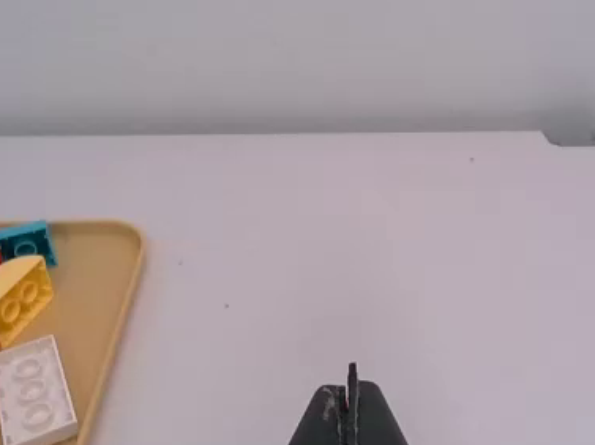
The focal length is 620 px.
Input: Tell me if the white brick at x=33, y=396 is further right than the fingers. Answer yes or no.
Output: No.
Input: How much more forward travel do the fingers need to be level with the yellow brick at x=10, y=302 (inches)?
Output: It's 8.3 inches.
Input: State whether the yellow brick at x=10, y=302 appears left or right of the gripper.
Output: Left for the yellow brick at x=10, y=302.
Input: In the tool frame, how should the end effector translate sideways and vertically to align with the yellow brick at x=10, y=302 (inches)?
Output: You'd move 7.2 inches left and 5.2 inches down.
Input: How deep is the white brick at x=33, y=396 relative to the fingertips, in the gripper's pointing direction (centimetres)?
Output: 15.8 centimetres from the fingertips.
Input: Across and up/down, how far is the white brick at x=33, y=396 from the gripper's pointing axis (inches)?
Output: Go 5.9 inches left and 5.9 inches down.
